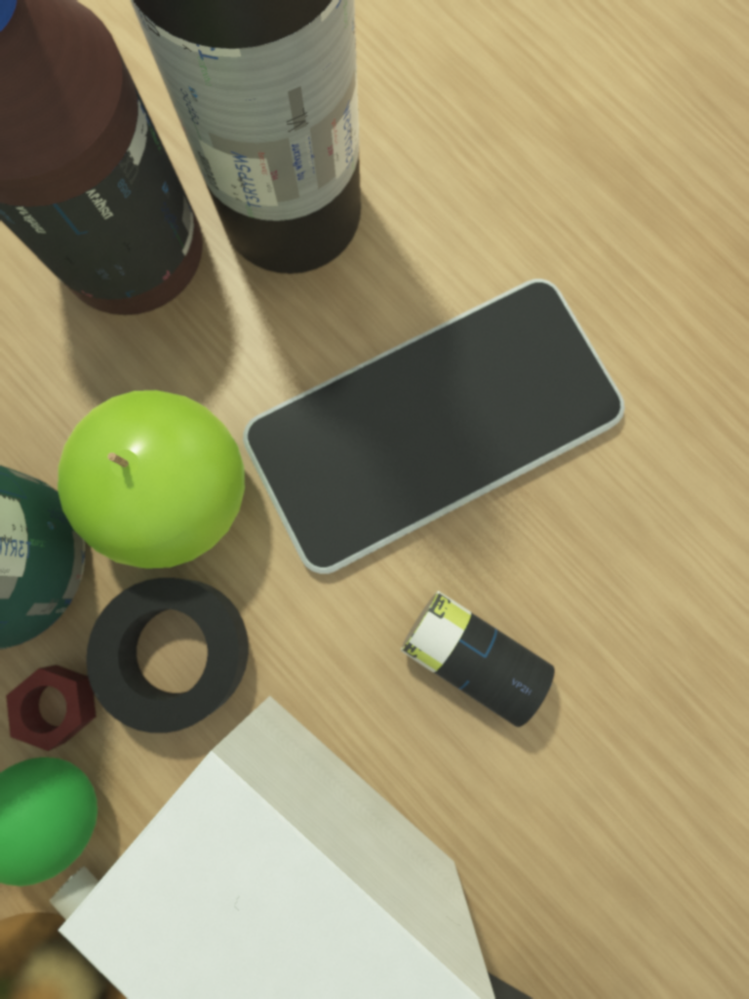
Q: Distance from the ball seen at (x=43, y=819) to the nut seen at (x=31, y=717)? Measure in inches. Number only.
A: 1.7
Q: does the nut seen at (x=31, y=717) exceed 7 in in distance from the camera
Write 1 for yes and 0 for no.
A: 1
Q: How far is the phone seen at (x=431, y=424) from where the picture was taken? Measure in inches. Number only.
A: 10.2
